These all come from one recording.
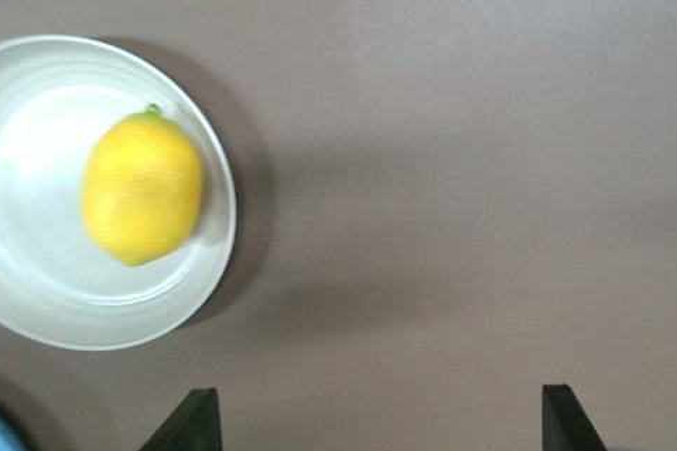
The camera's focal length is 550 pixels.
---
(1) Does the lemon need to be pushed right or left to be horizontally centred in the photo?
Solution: right
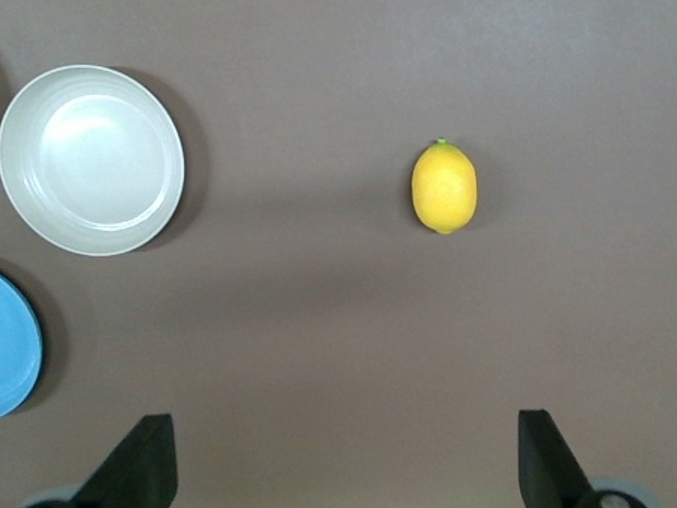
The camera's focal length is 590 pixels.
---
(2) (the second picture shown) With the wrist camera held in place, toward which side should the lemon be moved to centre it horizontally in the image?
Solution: left
